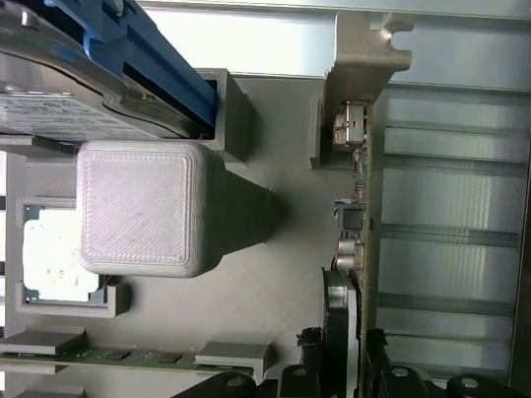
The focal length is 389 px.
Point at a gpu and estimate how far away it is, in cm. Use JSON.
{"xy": [348, 274], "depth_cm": 14.8}
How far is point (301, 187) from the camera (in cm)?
21.7
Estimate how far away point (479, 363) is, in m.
0.218
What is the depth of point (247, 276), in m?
0.220
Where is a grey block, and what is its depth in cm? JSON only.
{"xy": [137, 209], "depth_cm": 7.8}
